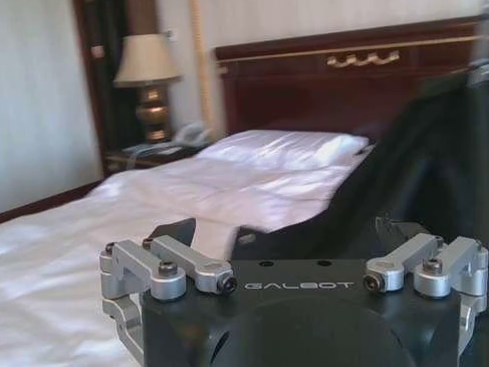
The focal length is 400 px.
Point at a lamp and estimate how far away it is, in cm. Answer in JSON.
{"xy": [147, 66], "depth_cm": 256.3}
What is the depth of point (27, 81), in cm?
331.5
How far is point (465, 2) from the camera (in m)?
1.695
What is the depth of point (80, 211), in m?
1.566
